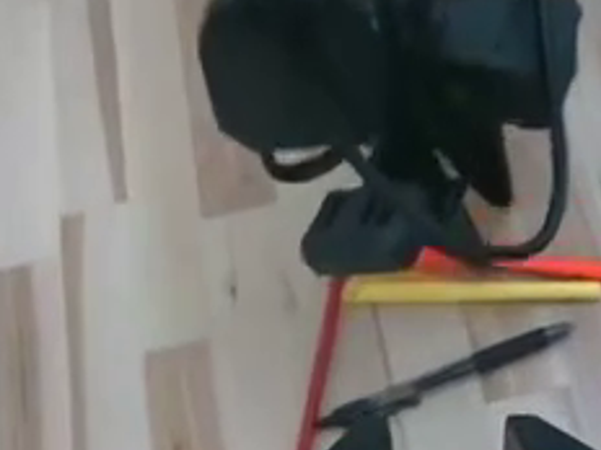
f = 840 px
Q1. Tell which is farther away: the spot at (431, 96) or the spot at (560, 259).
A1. The spot at (560, 259).

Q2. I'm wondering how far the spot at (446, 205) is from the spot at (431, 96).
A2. Approx. 0.045m.

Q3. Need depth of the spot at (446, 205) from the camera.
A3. Approx. 0.346m.

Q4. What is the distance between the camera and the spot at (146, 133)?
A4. Approx. 0.539m.

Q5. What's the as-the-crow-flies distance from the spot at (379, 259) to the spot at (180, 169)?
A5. Approx. 0.214m.

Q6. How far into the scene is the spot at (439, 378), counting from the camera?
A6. Approx. 0.426m.

